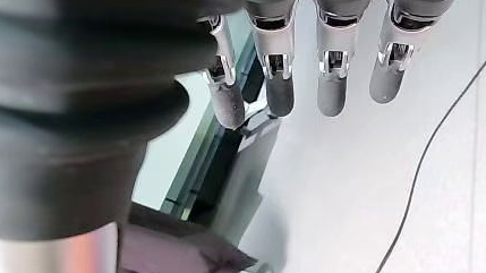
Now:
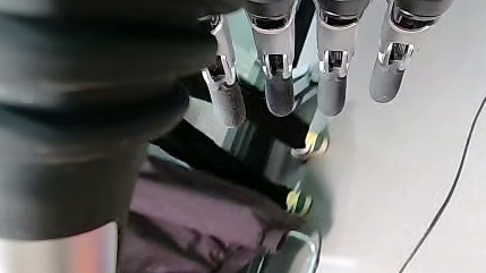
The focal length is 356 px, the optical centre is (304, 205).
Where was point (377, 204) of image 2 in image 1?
[328, 244]
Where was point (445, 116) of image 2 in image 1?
[392, 159]
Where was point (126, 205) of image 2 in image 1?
on the gripper
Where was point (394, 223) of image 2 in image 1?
[344, 264]
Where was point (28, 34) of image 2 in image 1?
on the gripper
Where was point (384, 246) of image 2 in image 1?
out of view
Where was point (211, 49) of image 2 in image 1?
on the gripper
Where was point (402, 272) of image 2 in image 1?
out of view
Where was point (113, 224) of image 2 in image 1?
on the gripper
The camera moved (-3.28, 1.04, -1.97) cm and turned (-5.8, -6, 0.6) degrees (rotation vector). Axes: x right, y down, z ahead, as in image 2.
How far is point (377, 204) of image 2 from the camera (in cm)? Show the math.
Same point in image 1: (328, 244)
Lens distortion: small
Corrected for the turn = (328, 244) rotated by (5.8, 6, -0.6) degrees = (366, 208)
Parallax in x = 366 − 377 = -11 px
Pixels from centre = 366 − 304 = 62 px
Depth = (focal length × move right − pixels from centre × move ahead) / parallax = (356 × (-3.28) − 62 × (-1.97)) / (-11) = (-1167.68 − (-122.14)) / (-11) = -1045.54 / (-11) = 95.0 cm
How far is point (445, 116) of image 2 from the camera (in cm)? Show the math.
Same point in image 1: (392, 159)
Lens distortion: small
Corrected for the turn = (392, 159) rotated by (5.8, 6, -0.6) degrees = (434, 118)
Parallax in x = 434 − 445 = -11 px
Pixels from centre = 434 − 304 = 130 px
Depth = (focal length × move right − pixels from centre × move ahead) / parallax = (356 × (-3.28) − 130 × (-1.97)) / (-11) = (-1167.68 − (-256.1)) / (-11) = -911.58 / (-11) = 82.9 cm
